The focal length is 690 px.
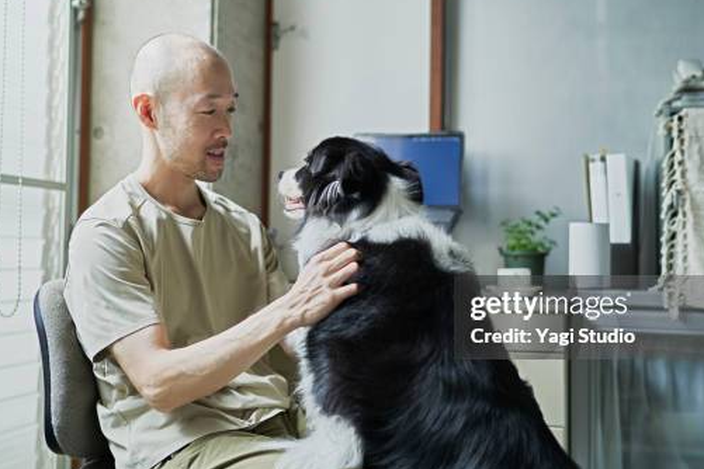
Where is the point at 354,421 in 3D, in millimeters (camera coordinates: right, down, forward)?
(5, 300, 1112)

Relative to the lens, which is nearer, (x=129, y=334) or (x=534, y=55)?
(x=129, y=334)

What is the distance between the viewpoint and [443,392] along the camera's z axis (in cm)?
106

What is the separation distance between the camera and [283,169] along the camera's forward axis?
2634 mm

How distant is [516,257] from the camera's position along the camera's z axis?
7.27 feet

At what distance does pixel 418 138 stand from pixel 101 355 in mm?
1374

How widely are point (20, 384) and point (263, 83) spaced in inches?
51.7

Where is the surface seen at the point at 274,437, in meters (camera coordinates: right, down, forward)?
(-0.14, 0.37, 1.27)

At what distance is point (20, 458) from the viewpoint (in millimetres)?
2094

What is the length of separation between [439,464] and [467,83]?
5.57 ft

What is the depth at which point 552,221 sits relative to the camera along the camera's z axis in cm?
235

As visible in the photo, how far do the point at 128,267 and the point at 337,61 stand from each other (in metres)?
1.58

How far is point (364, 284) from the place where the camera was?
116 centimetres

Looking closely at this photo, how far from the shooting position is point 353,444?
1.10 m

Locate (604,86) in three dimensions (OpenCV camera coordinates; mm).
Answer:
(860, -504, 2313)

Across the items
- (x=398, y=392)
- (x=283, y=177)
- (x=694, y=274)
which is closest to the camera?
(x=398, y=392)

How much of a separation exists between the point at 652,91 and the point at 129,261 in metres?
1.83

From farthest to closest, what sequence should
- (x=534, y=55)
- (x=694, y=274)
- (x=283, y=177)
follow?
(x=534, y=55) → (x=694, y=274) → (x=283, y=177)

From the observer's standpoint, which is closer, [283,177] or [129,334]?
[129,334]

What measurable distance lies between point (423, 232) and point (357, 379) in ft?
0.93

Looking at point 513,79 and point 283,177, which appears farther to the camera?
point 513,79

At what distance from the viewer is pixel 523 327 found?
1.86 m

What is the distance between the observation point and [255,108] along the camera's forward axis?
2.55m
